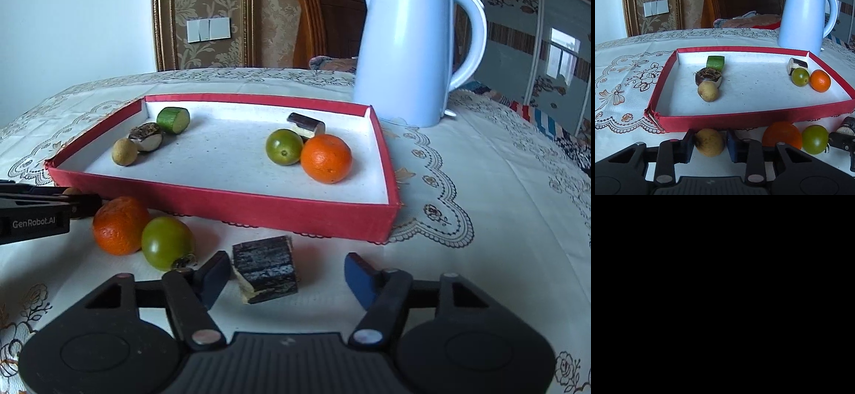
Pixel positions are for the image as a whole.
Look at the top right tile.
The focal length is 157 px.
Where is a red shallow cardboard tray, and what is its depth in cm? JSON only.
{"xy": [754, 121], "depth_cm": 16.8}
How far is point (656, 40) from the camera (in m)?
0.495
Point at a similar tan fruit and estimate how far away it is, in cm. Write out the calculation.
Location: (708, 93)
Edges: (703, 81), (712, 101)
Size in pixels = √((712 − 703)² + (101 − 81)²) = 22 px
Actual size ≈ 3.0 cm
Depth = focal length × actual size / size in pixels = 157 × 3.0 / 22 = 21.4 cm
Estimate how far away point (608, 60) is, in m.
0.375
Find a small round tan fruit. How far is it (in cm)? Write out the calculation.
Location: (710, 145)
Edges: (710, 128), (710, 157)
Size in pixels = 157 − 128 = 29 px
Actual size ≈ 2.7 cm
Depth = focal length × actual size / size in pixels = 157 × 2.7 / 29 = 14.6 cm
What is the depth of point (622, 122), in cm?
19.1
